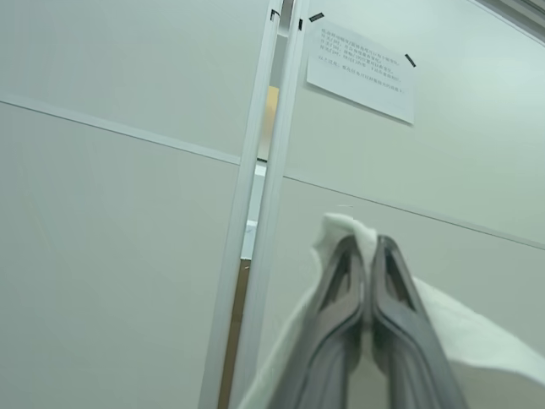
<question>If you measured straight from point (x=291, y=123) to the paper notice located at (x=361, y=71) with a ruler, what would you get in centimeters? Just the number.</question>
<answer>26.5</answer>
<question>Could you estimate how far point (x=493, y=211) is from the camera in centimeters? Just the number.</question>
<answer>107.0</answer>
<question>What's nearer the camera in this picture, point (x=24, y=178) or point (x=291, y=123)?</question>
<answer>point (x=24, y=178)</answer>
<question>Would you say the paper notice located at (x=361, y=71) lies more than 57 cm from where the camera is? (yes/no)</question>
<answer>yes</answer>
